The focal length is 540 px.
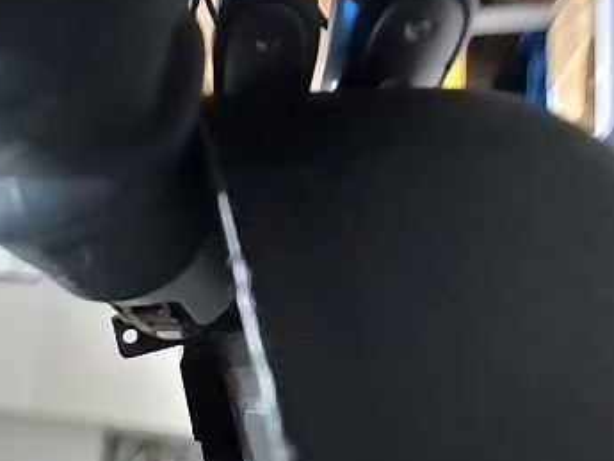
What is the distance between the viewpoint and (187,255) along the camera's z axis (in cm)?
8.9

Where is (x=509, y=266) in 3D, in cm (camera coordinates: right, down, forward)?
(2.1, 0.4, 6.1)

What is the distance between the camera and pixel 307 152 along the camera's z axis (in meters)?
0.073

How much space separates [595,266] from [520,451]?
2.4 centimetres

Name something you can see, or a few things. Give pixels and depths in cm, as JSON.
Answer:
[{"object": "housing", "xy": [495, 363], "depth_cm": 5.3}]

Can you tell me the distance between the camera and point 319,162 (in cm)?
7.1

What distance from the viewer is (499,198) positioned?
2.64 inches

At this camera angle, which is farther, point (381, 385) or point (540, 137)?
point (540, 137)

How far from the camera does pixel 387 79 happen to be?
0.337 feet

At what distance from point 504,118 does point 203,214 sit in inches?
1.82

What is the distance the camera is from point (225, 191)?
0.068 meters

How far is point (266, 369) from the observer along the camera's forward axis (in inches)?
2.03

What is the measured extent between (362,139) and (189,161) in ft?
0.084

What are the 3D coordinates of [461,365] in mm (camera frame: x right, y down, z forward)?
(14, 13, 53)

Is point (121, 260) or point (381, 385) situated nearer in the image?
point (381, 385)

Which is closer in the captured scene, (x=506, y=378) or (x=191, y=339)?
(x=506, y=378)

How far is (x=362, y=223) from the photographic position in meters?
0.064

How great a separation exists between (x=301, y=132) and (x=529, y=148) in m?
0.029
